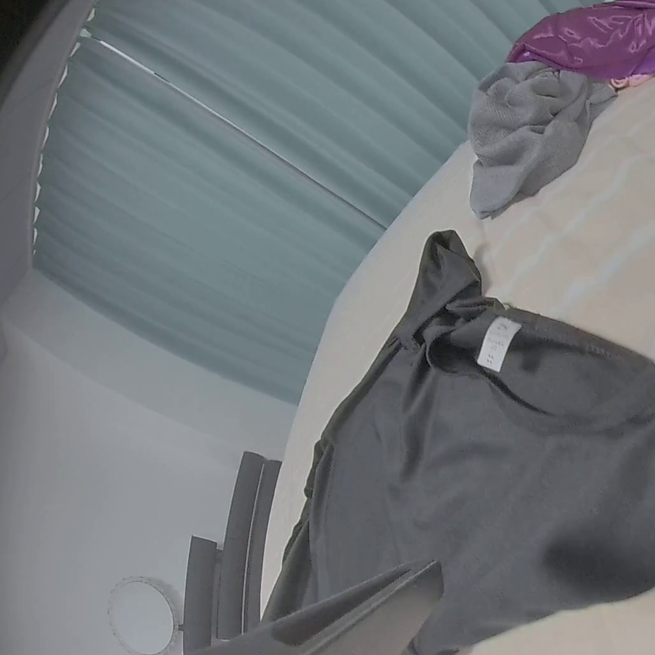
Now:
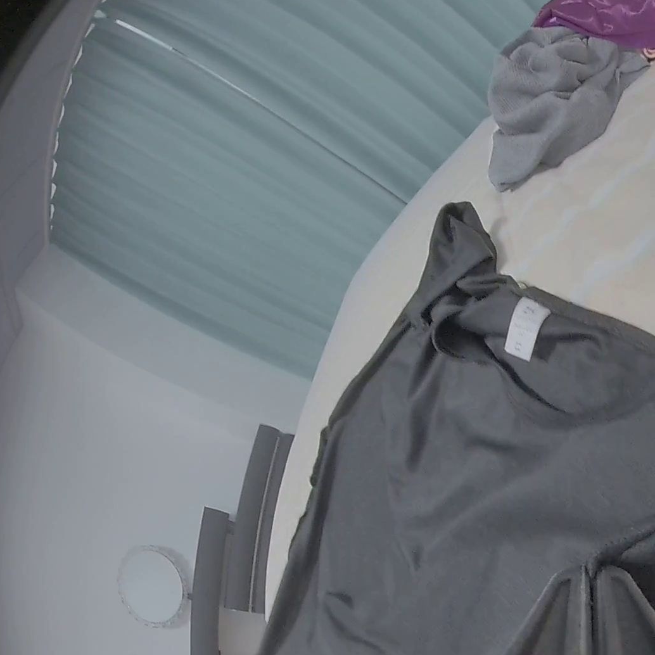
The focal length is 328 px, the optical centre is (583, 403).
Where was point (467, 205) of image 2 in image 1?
[452, 233]
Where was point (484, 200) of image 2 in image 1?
[467, 227]
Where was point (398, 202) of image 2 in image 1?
[377, 227]
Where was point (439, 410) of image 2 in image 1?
[433, 423]
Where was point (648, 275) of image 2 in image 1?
[617, 294]
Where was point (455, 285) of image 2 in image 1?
[445, 308]
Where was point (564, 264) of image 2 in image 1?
[544, 286]
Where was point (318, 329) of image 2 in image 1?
[301, 354]
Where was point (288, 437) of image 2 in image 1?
[274, 463]
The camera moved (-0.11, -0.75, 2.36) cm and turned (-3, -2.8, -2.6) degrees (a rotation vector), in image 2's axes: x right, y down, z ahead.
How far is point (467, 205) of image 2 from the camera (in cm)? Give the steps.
Match in image 1: (452, 233)
Lens distortion: too large to triangulate
Estimated depth ≈ 26.8 cm
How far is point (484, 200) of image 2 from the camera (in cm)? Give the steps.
Match in image 1: (467, 227)
Lens distortion: too large to triangulate
Estimated depth ≈ 37.1 cm
